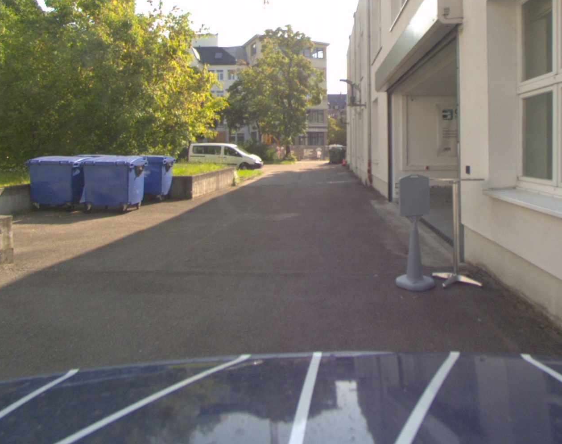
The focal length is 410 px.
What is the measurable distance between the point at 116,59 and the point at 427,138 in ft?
36.0

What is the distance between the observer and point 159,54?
15593mm

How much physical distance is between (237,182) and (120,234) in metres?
9.79

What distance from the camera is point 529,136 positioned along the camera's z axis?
4.08 metres

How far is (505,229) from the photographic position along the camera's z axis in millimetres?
3909

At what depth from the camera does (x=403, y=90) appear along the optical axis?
32.8 feet

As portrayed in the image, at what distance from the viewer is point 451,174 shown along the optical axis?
36.5ft

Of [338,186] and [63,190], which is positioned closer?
[63,190]

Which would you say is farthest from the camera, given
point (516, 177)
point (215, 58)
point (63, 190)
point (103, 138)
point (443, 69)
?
point (215, 58)

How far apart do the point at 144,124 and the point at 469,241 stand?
40.9ft

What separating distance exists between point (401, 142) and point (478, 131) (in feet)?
22.6

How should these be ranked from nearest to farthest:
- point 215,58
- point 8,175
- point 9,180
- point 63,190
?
point 63,190
point 9,180
point 8,175
point 215,58

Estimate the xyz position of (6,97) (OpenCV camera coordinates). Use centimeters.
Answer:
(-910, -425, 1399)

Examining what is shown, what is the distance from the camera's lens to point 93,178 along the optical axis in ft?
32.3

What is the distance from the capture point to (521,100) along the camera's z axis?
398 cm

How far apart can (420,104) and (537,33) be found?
727cm

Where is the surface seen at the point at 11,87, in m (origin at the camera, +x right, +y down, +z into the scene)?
(-8.40, -4.29, 13.09)

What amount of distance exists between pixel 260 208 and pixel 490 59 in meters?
8.36

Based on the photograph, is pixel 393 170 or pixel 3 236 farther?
pixel 393 170

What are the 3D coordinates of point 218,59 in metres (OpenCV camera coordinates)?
(-11.34, -30.18, 72.87)

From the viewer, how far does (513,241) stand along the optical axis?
419 cm

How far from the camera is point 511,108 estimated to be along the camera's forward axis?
404cm

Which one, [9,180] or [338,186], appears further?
[338,186]
